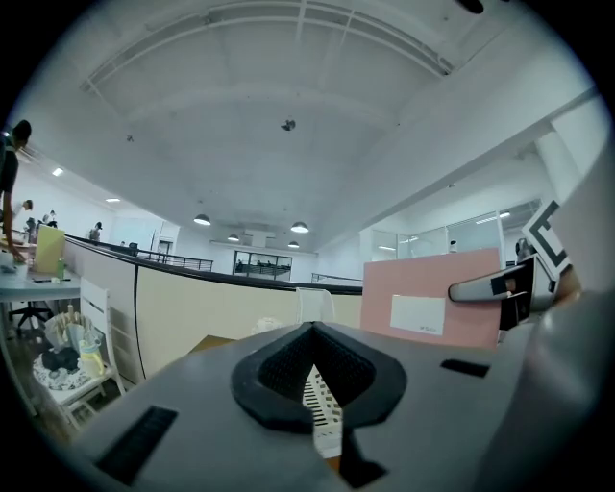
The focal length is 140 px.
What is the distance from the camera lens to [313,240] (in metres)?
6.83

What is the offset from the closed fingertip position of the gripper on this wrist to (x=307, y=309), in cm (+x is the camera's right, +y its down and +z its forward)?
(-1.5, 11.1, 25.3)

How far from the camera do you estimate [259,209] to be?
17.311 feet

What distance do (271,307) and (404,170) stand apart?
2.28 m

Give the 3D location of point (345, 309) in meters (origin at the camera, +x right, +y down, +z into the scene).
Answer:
(0.167, 0.293, 0.639)

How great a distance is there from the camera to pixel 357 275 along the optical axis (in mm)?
3470

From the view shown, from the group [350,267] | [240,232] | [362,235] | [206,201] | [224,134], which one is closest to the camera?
[224,134]

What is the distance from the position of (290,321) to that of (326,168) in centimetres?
349.1

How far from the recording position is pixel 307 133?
2.29 metres

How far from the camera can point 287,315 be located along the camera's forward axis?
0.59 metres

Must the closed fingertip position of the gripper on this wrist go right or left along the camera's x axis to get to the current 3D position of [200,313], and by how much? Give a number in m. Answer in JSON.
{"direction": "left", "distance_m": 0.492}

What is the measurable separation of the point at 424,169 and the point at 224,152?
3.83 metres

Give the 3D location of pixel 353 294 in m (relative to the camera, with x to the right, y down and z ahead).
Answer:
(0.207, 0.225, 0.660)

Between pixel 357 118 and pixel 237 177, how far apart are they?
10.800 ft

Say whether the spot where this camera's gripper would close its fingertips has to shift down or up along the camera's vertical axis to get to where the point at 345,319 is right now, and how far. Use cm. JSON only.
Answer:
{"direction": "down", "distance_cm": 28.6}

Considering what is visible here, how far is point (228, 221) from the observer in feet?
20.38

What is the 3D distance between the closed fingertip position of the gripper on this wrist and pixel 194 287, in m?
0.68

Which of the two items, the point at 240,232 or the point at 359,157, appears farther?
the point at 240,232

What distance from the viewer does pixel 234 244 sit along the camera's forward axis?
6.14m

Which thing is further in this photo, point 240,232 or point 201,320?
point 240,232

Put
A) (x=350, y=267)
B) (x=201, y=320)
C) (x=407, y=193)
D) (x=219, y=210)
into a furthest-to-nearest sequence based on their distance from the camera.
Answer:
(x=219, y=210)
(x=350, y=267)
(x=407, y=193)
(x=201, y=320)

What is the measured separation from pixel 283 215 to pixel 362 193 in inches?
138.45

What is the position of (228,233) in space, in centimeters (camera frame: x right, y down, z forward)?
(-374.2, -67.2, 612.6)

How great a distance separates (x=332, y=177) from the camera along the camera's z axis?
3492mm

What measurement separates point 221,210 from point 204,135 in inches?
141.11

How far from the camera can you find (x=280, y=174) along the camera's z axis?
3.51 metres

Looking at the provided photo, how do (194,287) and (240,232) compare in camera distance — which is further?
(240,232)
